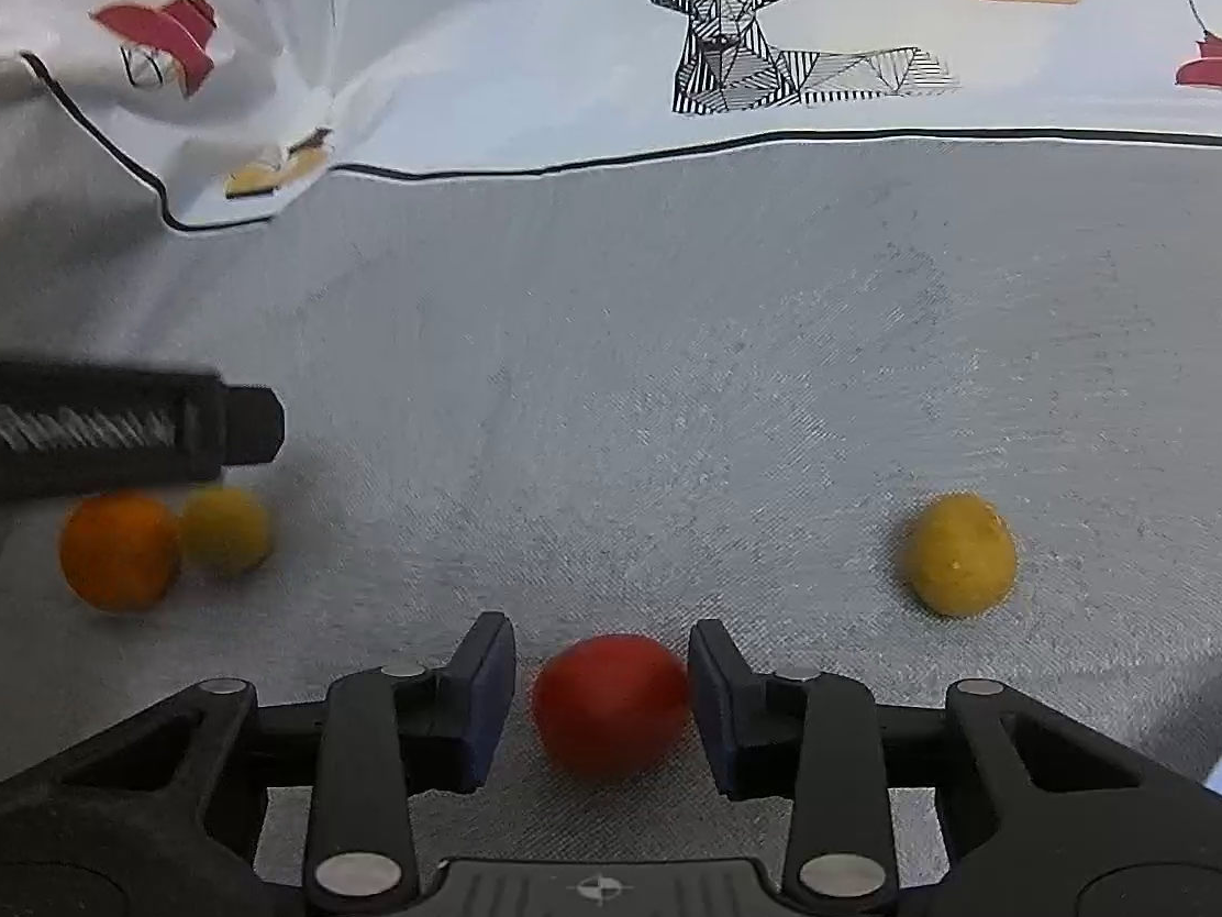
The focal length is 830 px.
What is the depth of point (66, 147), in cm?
28.6
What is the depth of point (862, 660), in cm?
18.0
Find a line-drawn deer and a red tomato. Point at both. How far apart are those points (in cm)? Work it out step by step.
Line-drawn deer: pixel (729, 66), depth: about 35.4 cm
Red tomato: pixel (612, 702), depth: about 16.4 cm
Difference in the image plane: about 23.7 cm
Depth difference = 35.4 - 16.4 = 19.0 cm
Distance = sqrt(difference in the image plane^2 + depth difference^2) = sqrt(23.7^2 + 19.0^2) = 30.4 cm
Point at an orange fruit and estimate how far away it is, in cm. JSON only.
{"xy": [118, 542], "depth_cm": 21.3}
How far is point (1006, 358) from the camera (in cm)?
22.0
